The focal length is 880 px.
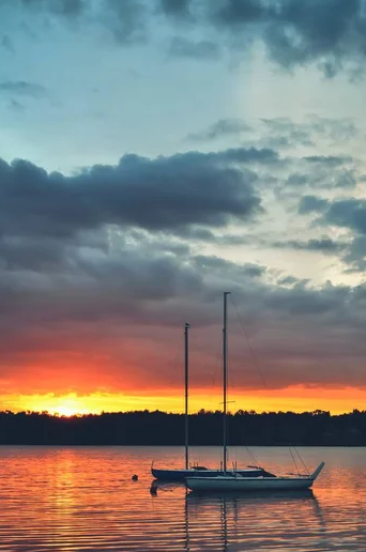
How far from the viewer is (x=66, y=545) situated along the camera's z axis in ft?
143

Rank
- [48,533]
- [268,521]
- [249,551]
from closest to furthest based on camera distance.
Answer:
[249,551] → [48,533] → [268,521]

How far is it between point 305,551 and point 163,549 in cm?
670

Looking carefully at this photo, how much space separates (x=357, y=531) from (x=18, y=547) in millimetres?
20761

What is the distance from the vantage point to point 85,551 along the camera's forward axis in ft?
134

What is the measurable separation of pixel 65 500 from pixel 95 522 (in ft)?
74.9

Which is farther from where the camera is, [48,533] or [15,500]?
[15,500]

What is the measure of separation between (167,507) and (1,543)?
27.8 metres

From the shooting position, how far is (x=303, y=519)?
196ft

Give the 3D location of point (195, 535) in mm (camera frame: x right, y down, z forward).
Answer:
(681, 14367, 48556)

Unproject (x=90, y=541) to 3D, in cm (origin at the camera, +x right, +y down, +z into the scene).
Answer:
(-472, 1356, 4473)

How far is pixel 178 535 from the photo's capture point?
48588 millimetres

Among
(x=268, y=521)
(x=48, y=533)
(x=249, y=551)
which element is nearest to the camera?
(x=249, y=551)

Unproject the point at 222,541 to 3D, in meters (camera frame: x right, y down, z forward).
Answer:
(2.02, 13.75, 45.35)

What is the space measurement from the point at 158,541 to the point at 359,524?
17206 millimetres

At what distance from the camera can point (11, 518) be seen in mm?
59585

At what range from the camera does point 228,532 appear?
166ft

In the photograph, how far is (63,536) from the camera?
4753 centimetres

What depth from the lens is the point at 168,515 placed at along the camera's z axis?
6275 centimetres

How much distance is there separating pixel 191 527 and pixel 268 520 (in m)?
7.74

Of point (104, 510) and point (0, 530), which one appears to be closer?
point (0, 530)

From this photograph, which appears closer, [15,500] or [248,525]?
[248,525]

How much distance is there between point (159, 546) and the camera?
4308 centimetres
